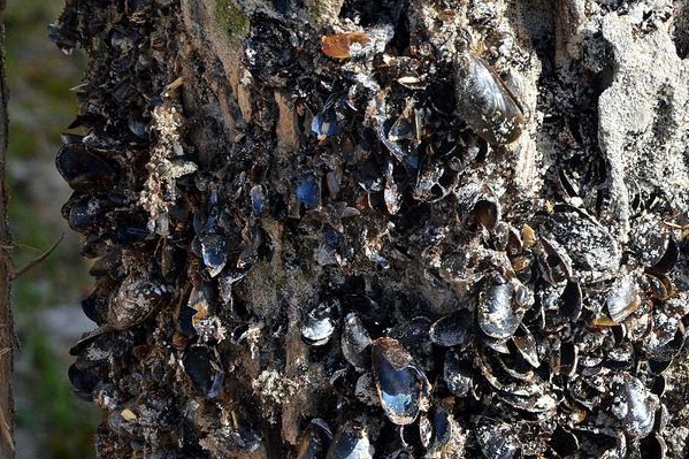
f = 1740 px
d(the spot at pixel (507, 430), the open mussel shell seen at (487, 100)) ... 123 millimetres
the open mussel shell seen at (487, 100) range from camera ... 602 millimetres
the spot at pixel (458, 85) to the spot at pixel (203, 315) dist ... 130 millimetres
depth to the spot at pixel (458, 85) ... 603 millimetres
lens-to-spot at pixel (507, 430) distance ... 642 millimetres
